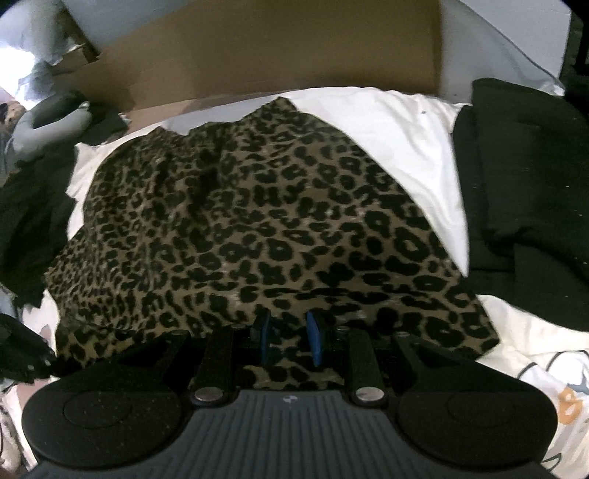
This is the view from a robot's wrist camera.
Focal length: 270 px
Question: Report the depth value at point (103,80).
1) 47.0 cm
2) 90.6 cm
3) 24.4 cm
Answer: 1

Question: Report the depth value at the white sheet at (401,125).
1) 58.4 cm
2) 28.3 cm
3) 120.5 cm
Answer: 2

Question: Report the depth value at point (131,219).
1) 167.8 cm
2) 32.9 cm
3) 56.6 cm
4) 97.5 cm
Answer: 2

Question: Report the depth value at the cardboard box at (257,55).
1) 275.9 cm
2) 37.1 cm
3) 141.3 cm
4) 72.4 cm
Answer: 2

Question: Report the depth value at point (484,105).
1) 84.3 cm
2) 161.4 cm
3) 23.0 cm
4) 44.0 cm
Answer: 3

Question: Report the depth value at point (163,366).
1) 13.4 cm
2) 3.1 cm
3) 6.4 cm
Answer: 3

